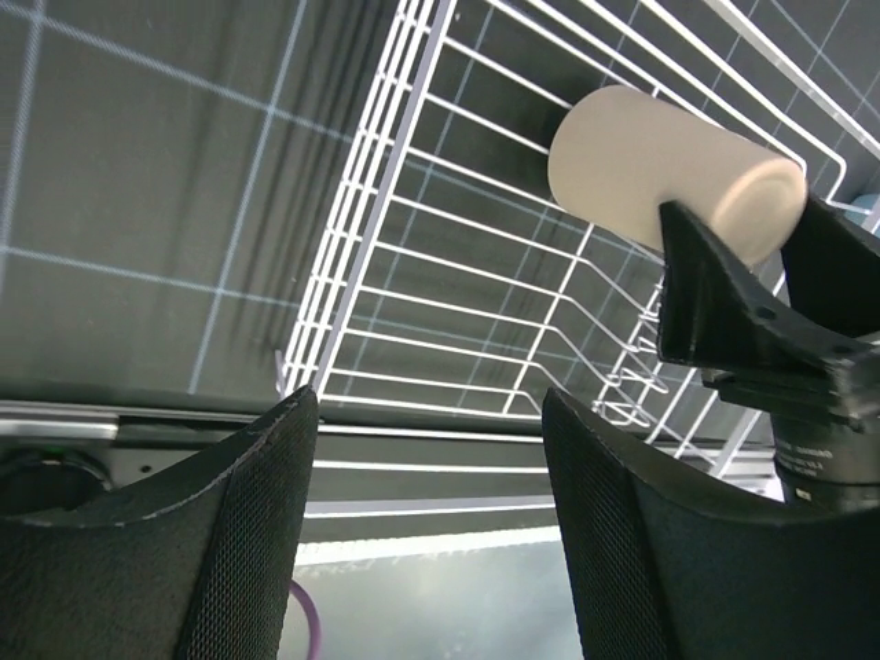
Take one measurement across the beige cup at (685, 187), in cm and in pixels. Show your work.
Real size ≈ 14.0 cm
Endpoints: (557, 131), (790, 233)
Size in the image = √((790 − 557)² + (233 − 131)²) = 254 px
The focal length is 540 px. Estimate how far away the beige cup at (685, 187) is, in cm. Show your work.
Depth = focal length × real size ÷ size in the image = 540 × 14.0 ÷ 254 = 29.8 cm
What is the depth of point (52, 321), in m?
0.286
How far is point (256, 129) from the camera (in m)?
0.291
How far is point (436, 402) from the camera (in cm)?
43.8
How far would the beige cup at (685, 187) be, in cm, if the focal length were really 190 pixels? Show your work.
Depth = focal length × real size ÷ size in the image = 190 × 14.0 ÷ 254 = 10.5 cm
